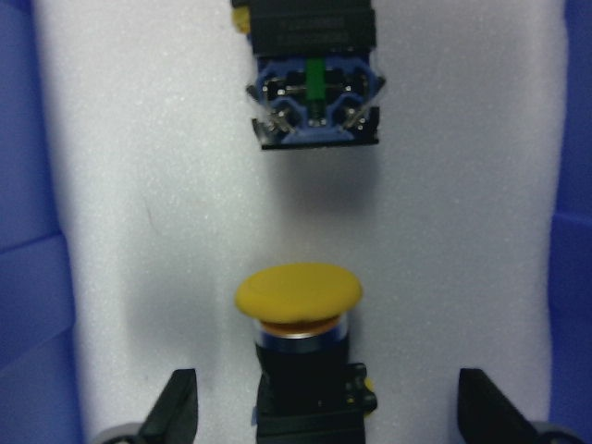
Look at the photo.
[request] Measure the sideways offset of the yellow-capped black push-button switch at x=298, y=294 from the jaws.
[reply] 0.012 m left
